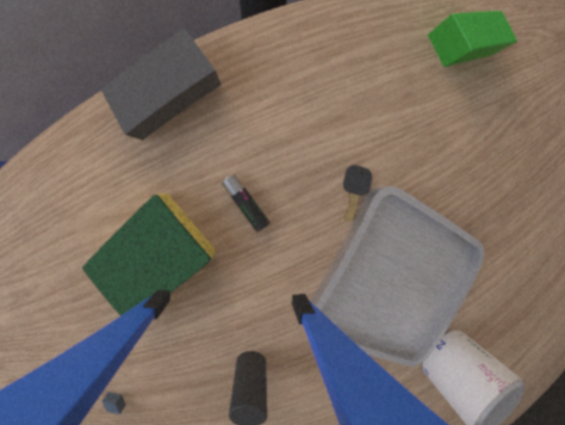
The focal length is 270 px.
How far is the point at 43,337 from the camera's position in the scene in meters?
0.230

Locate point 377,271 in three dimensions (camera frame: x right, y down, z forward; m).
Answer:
(0.090, 0.056, 0.246)

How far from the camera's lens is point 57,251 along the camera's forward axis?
22.1 centimetres

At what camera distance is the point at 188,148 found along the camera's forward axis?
222 millimetres

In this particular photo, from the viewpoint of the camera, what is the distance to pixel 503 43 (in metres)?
0.185

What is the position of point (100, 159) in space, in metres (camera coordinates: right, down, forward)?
(-0.171, -0.048, 0.215)

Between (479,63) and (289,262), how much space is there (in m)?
0.317

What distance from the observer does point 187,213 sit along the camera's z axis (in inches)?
8.99

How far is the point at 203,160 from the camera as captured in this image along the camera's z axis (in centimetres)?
22.4

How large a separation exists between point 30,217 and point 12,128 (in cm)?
72.5

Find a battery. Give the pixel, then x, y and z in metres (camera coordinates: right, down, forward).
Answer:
(246, 203), at (-0.029, -0.007, 0.217)

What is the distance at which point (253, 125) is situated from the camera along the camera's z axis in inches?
8.84

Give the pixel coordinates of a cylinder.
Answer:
(249, 390)

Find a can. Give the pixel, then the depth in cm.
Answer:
(470, 380), 18.9 cm

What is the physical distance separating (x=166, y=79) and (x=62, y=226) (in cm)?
18.7

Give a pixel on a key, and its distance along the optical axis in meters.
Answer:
[355,186], 0.234 meters

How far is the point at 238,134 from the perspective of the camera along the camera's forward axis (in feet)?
0.736

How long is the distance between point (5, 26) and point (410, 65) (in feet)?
2.282

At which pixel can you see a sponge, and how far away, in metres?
[148, 254], 0.199 metres

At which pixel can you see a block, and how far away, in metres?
(160,86), 0.180 metres
